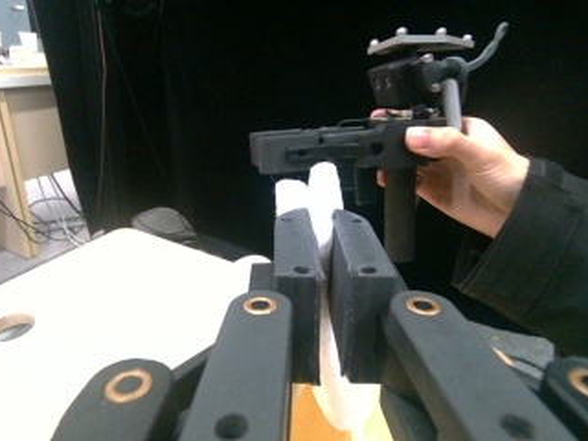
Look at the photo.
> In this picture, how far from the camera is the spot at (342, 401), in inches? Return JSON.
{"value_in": 4.1}
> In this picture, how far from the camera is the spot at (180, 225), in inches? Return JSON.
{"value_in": 66.1}
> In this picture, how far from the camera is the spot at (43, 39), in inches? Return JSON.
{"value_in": 46.4}
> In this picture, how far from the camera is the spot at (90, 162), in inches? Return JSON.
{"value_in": 56.2}
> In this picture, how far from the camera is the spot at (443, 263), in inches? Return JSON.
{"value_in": 46.0}
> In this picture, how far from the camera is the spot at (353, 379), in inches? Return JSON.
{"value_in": 3.2}
